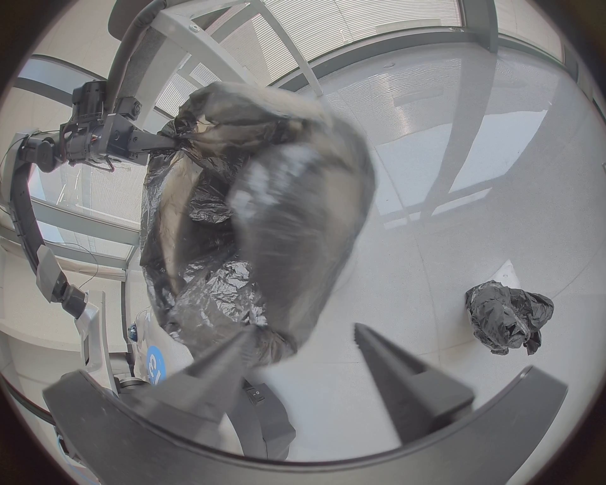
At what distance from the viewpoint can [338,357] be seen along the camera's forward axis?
0.304 m

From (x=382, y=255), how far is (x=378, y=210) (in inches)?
3.68

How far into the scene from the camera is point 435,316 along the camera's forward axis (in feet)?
0.754

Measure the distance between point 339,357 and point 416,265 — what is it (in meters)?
0.245

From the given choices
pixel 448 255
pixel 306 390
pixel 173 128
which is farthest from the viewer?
pixel 306 390

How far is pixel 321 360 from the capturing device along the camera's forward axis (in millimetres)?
319

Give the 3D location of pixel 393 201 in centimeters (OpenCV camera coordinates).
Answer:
(18.6, -8.6, 30.2)

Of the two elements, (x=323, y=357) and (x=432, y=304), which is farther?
(x=323, y=357)

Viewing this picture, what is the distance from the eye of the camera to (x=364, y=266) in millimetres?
316

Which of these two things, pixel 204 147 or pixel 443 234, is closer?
pixel 204 147

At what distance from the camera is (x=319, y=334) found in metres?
0.334

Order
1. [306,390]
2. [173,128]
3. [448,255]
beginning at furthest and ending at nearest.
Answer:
[306,390]
[448,255]
[173,128]

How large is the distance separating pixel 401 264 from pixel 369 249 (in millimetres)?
69

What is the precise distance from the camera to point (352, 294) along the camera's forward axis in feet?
1.044

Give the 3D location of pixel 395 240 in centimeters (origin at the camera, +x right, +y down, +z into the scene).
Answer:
(18.1, -0.6, 29.1)

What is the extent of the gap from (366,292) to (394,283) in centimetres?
5.6

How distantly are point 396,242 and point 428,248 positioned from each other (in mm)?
63

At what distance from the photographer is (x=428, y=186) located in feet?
0.873

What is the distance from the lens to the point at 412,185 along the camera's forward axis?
0.284 m

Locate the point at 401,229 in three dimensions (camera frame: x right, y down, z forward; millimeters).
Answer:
(192, -28, 288)

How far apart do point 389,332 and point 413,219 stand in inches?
8.79

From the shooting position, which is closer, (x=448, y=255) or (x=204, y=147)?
(x=204, y=147)

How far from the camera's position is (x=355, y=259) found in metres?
0.328
